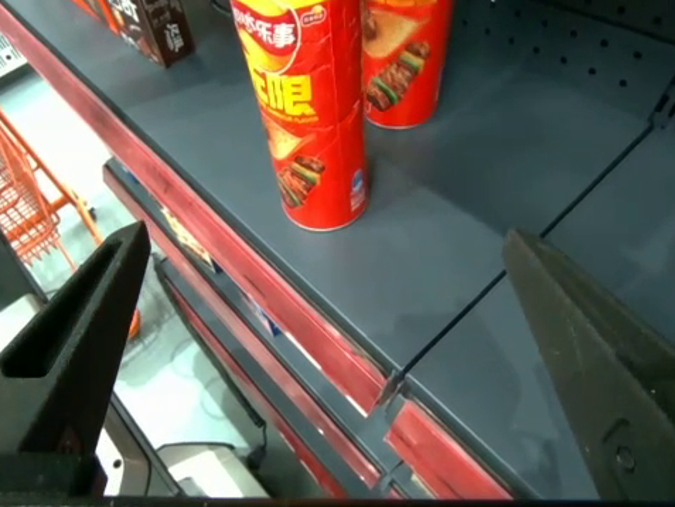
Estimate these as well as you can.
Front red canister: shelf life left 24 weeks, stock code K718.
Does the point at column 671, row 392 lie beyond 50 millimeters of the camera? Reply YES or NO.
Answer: YES.
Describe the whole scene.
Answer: Two red snack canisters stand on a dark grey store shelf with red strips along its front edge, and a dark box sits further along. Black gripper fingers reach in from both sides of the view. Below and to the left, an orange shopping cart stands on a pale floor.
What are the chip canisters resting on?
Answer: A dark grey shelf
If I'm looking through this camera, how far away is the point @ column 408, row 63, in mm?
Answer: 353
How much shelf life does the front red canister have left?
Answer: 24 weeks
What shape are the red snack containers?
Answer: Tall cylinders
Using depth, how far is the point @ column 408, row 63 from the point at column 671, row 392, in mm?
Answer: 322
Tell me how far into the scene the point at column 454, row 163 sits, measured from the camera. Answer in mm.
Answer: 376
